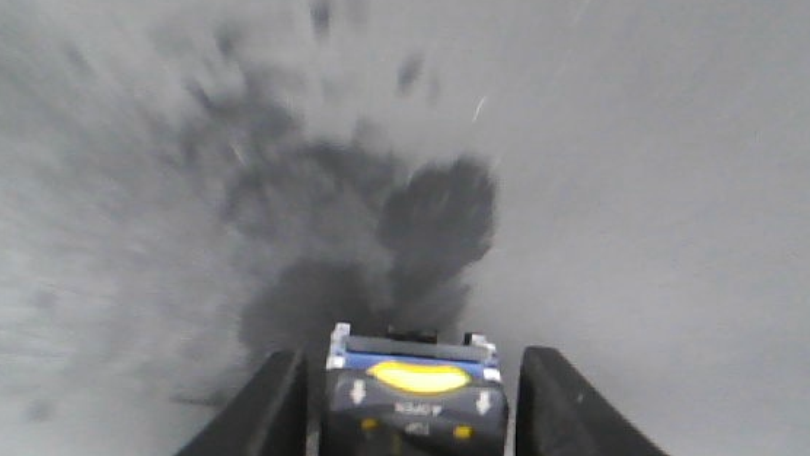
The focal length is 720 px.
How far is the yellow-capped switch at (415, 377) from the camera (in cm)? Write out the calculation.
Physical span ≈ 1.7 cm
Edges: (369, 374), (467, 381)
Apparent span = sqrt((467 - 369)^2 + (381 - 374)^2) = 98 px
Distance = focal length * physical span / apparent span = 720 * 1.7 / 98 = 12.5 cm
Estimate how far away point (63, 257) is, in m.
0.247
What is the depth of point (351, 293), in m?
0.249
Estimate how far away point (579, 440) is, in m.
0.088
